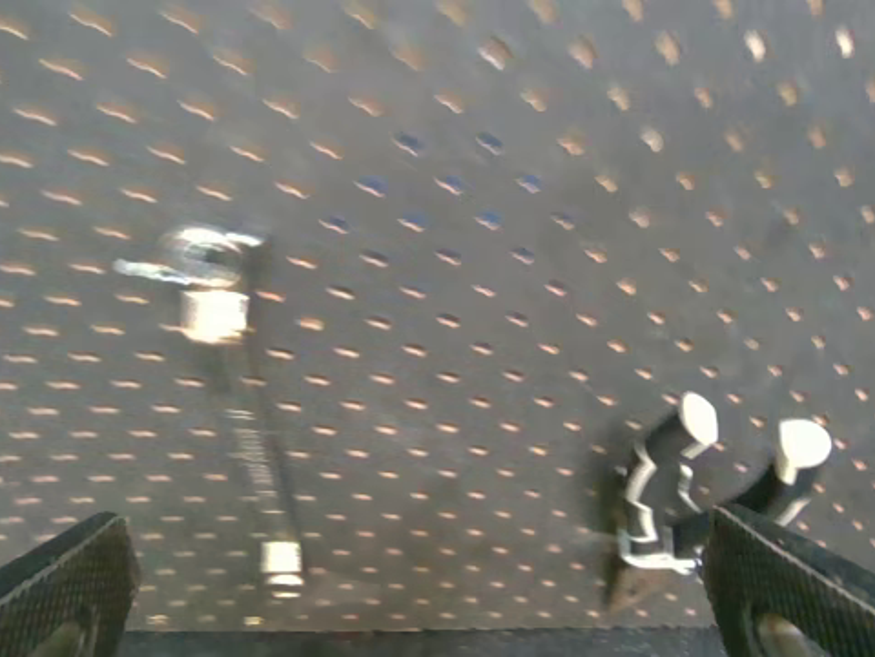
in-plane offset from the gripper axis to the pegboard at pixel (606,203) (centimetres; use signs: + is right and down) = (5.8, -2.5)
